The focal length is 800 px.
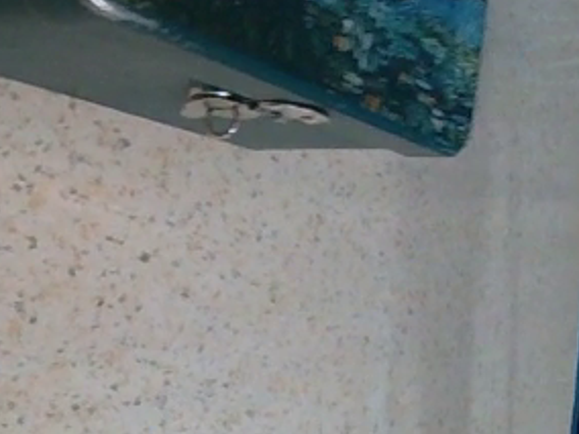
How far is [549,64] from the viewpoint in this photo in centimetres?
57.7

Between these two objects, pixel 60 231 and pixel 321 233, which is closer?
pixel 60 231

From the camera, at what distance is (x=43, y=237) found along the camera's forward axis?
0.212 metres

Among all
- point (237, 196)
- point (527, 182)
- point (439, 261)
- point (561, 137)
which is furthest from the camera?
point (561, 137)

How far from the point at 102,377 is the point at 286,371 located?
0.105 metres

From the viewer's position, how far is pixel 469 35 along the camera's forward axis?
257 mm

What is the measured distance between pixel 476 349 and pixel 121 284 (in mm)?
315

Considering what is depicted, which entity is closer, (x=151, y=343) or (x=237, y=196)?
(x=151, y=343)

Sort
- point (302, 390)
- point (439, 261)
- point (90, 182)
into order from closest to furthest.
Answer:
point (90, 182) < point (302, 390) < point (439, 261)

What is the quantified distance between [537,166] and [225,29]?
45.1cm

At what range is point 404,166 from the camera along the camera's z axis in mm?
400

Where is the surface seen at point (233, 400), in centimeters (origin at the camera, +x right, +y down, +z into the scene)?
(-2.1, 6.8, 29.2)

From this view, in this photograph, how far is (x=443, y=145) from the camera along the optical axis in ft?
0.811

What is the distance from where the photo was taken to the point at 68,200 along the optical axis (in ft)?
0.719

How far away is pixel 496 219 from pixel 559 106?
0.132 metres

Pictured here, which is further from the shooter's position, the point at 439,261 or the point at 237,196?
the point at 439,261

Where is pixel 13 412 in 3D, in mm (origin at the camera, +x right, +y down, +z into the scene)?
(-75, 53, 205)

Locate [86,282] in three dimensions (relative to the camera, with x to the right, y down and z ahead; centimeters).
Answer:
(-5.9, 1.9, 22.7)

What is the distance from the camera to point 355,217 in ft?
1.189

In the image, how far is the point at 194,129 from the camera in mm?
256

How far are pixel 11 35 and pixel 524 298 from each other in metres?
0.482

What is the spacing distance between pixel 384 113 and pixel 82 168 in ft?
0.276

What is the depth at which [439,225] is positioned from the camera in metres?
0.441
